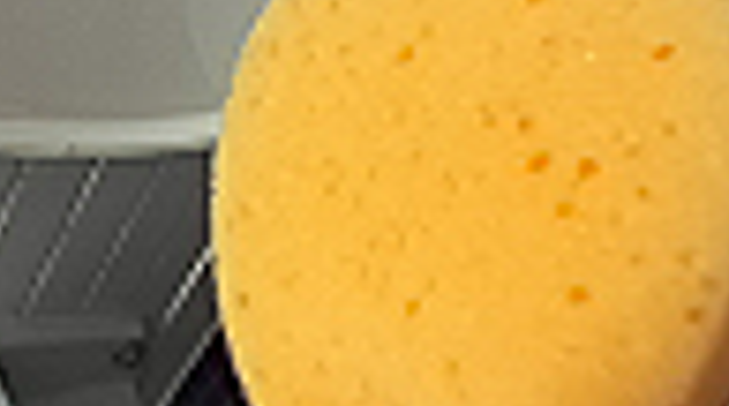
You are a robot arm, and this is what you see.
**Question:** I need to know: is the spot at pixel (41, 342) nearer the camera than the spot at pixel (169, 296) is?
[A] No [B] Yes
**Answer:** B

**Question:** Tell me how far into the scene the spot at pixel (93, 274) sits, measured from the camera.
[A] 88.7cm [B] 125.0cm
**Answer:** A

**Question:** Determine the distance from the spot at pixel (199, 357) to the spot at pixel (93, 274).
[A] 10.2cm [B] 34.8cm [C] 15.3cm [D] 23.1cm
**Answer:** B

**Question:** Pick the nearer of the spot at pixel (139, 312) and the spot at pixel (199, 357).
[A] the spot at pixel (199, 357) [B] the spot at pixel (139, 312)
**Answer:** B

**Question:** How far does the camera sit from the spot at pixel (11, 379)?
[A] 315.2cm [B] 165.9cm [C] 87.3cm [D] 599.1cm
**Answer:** C

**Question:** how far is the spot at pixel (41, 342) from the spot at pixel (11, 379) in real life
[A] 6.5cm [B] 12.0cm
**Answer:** A

